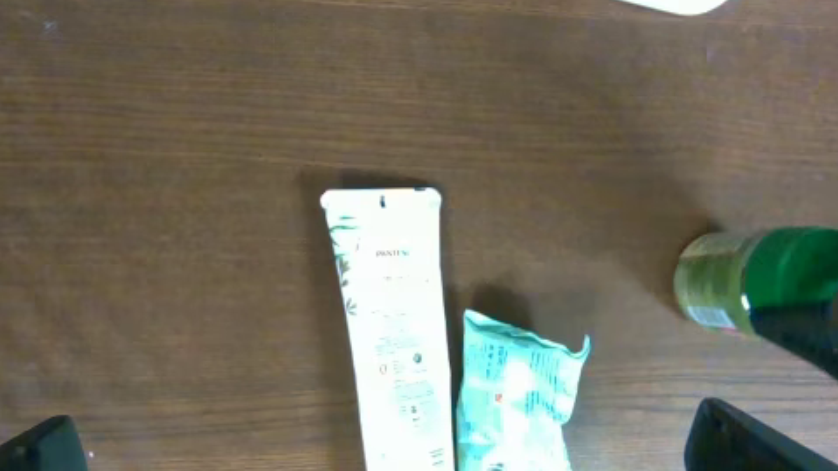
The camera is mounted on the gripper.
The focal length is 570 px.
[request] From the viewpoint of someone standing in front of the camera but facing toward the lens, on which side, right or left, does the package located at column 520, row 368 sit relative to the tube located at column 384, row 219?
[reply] Left.
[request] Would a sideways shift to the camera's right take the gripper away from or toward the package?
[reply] Toward.
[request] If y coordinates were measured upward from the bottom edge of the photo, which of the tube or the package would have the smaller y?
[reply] The package.
